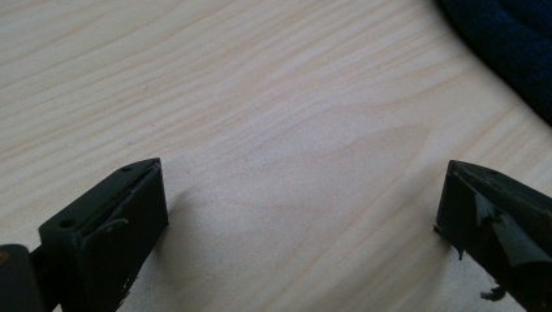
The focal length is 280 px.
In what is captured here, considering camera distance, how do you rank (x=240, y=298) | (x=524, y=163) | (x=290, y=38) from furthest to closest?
(x=290, y=38)
(x=524, y=163)
(x=240, y=298)

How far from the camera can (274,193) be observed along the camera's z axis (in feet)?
0.35

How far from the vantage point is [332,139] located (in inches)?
4.54

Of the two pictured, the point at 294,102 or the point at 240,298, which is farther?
the point at 294,102

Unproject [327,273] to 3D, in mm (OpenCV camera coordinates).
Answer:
(17, 39, 93)

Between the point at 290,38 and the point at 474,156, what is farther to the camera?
the point at 290,38

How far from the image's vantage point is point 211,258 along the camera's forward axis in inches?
3.75

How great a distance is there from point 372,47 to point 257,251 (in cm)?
11.1

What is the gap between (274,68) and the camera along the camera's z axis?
0.13 m

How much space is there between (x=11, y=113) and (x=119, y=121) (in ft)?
0.16

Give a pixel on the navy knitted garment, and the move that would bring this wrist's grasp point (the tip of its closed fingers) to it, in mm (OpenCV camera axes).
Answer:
[508,44], offset (97, -59, 15)

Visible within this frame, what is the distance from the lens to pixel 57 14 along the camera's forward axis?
153 millimetres

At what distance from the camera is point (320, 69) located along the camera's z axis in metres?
0.13

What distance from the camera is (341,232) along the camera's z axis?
99 millimetres

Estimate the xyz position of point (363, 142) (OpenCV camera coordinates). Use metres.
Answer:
(0.035, -0.006, 0.113)

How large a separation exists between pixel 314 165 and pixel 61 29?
0.15 metres

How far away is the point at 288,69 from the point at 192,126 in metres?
0.05

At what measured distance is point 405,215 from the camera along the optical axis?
0.332 ft
